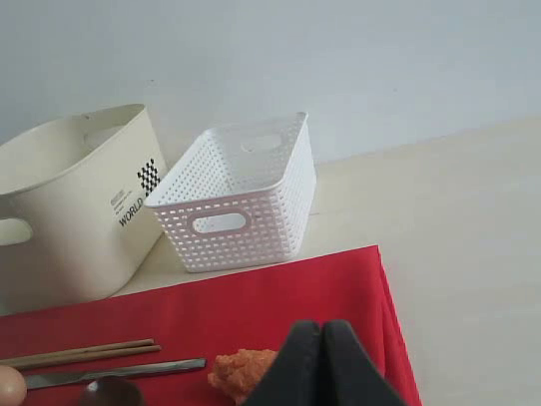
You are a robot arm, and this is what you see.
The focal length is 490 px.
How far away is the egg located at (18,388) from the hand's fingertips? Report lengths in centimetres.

approximately 38.2cm

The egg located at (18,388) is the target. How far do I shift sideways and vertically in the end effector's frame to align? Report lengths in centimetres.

23.9cm to the left, then 19.2cm down

